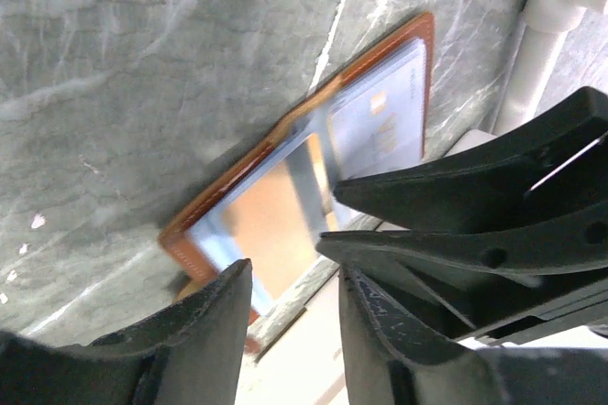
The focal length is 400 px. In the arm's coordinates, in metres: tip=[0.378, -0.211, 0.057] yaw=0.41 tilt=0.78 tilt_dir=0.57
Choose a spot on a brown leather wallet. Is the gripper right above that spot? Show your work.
Brown leather wallet: at (181, 247)
Spot straight below the gripper: (238, 220)
Gap right in the picture: about -0.025 m
Gap up in the picture: about -0.003 m
Picture right, in the arm's axes = (cos(yaw), sin(yaw)) = (cos(0.41), sin(0.41)) = (0.917, 0.399)
Picture up, in the arm's axes = (-sin(yaw), cos(yaw)) = (-0.399, 0.917)
Move = gap right * picture right + gap up * picture up = -0.025 * (0.917, 0.399) + (-0.003) * (-0.399, 0.917) = (-0.022, -0.013) m
Target = tip + move = (0.378, -0.211) + (-0.022, -0.013) = (0.356, -0.224) m
Distance to move = sqrt((-0.022)^2 + (-0.013)^2) = 0.026 m
Lined up (within 0.02 m)? 0.026 >= 0.02, so no
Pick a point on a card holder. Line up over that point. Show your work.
Card holder: at (302, 124)
Spot straight below the gripper: (238, 220)
Gap right in the picture: about 0.040 m
Gap up in the picture: about 0.029 m
Picture right, in the arm's axes = (cos(yaw), sin(yaw)) = (cos(0.41), sin(0.41)) = (0.917, 0.399)
Picture up, in the arm's axes = (-sin(yaw), cos(yaw)) = (-0.399, 0.917)
Move = gap right * picture right + gap up * picture up = 0.040 * (0.917, 0.399) + 0.029 * (-0.399, 0.917) = (0.025, 0.043) m
Target = tip + move = (0.378, -0.211) + (0.025, 0.043) = (0.403, -0.168) m
Distance to move = sqrt(0.025^2 + 0.043^2) = 0.050 m
Lined up before moving (within 0.02 m)? 0.050 >= 0.02, so no
